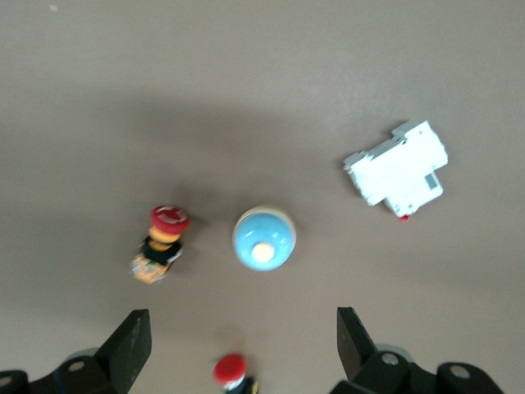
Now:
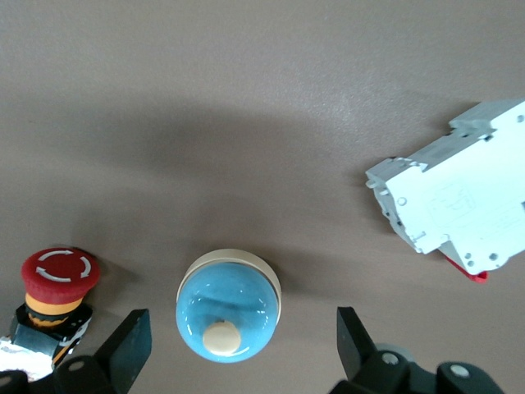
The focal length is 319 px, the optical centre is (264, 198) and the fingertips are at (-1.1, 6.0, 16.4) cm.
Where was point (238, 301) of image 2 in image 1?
[271, 233]
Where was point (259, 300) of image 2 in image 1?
[283, 233]
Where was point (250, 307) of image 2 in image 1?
[278, 236]
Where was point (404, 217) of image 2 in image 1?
[361, 185]
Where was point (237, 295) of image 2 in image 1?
[270, 230]
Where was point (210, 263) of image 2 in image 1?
[253, 213]
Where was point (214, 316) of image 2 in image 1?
[258, 241]
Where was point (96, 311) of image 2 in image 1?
[184, 245]
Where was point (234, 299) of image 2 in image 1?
[268, 232]
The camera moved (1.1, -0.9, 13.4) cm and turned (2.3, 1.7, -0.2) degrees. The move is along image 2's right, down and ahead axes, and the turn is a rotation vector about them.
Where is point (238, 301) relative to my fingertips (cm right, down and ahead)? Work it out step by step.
Same point in image 1: (271, 233)
Lens distortion: small
Corrected for the turn = (271, 233) rotated by (-2.3, -1.7, 0.2) degrees = (261, 246)
Shift in y = 246 - 301 = -55 px
Pixels from centre = 246 - 198 = 48 px
Depth = (focal length · move down - pixels from centre · move ahead) / shift = (319 · (-0.9) - 48 · 13.4) / (-55) = (-287.1 - 643.2) / (-55) = -930.3 / (-55) = 16.9 cm
Right of the camera = (x - centre x) · depth / focal length = (238 - 264) · 16.9 / 319 = -1.4 cm
Down from the camera = (y - centre y) · depth / focal length = (301 - 198) · 16.9 / 319 = 5.5 cm
From the fingertips = (right, down, depth) - fingertips = (-1.4, 5.5, 16.9) - (-1.1, 6.0, 16.4) = (-0.3, -0.5, 0.5) cm
Is that point where the fingertips would close? maybe
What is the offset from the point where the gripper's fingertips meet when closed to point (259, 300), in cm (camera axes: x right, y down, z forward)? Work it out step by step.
Same point in image 1: (283, 233)
Lens distortion: small
Corrected for the turn = (283, 233) rotated by (-2.3, -1.7, 0.2) degrees = (273, 246)
Shift in y = 246 - 300 = -54 px
Pixels from centre = 246 - 198 = 48 px
Depth = (focal length · move down - pixels from centre · move ahead) / shift = (319 · (-0.9) - 48 · 13.4) / (-54) = (-287.1 - 643.2) / (-54) = -930.3 / (-54) = 17.2 cm
Right of the camera = (x - centre x) · depth / focal length = (259 - 264) · 17.2 / 319 = -0.3 cm
Down from the camera = (y - centre y) · depth / focal length = (300 - 198) · 17.2 / 319 = 5.5 cm
From the fingertips = (right, down, depth) - fingertips = (-0.3, 5.5, 17.2) - (-1.1, 6.0, 16.4) = (0.8, -0.5, 0.8) cm
Is that point where the fingertips would close? maybe
